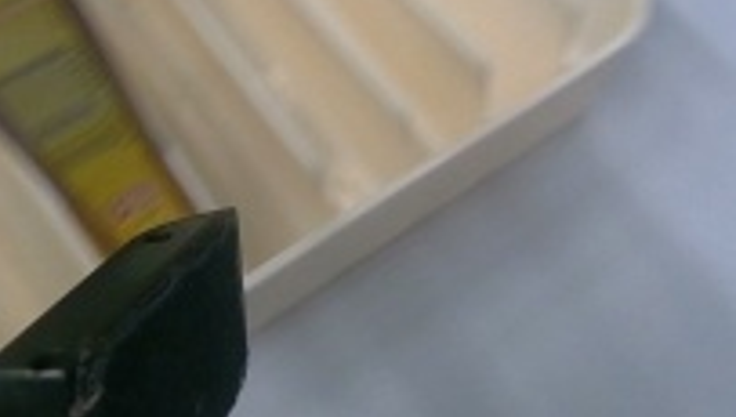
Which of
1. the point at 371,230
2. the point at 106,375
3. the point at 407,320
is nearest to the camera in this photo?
the point at 106,375

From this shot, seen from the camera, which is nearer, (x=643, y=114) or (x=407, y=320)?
(x=407, y=320)

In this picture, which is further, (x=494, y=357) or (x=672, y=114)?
(x=672, y=114)

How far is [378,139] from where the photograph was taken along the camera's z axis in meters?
0.205

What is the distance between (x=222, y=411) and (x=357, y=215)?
4.04 inches

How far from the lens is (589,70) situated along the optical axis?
208mm

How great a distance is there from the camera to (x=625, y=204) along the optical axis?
0.246m

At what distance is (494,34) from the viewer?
22.1 centimetres

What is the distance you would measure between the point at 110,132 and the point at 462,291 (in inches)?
4.43

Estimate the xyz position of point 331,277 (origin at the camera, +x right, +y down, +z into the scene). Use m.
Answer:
(-0.009, 0.019, 0.220)

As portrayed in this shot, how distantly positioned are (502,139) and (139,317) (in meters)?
0.153

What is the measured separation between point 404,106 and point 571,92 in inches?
2.03

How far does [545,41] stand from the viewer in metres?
0.209

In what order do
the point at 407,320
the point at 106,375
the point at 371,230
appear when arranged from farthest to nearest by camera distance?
the point at 407,320, the point at 371,230, the point at 106,375

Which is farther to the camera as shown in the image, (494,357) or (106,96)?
(494,357)

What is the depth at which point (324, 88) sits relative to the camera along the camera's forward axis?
0.707ft

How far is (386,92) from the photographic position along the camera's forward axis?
0.645 ft

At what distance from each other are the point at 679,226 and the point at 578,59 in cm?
7.1

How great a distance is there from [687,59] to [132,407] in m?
0.251

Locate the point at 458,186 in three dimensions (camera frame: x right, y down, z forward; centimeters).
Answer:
(2.7, -0.6, 22.6)

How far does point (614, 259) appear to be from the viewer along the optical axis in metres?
0.237

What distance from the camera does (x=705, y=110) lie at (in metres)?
0.261

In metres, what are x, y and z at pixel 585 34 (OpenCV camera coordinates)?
(0.058, -0.046, 0.205)
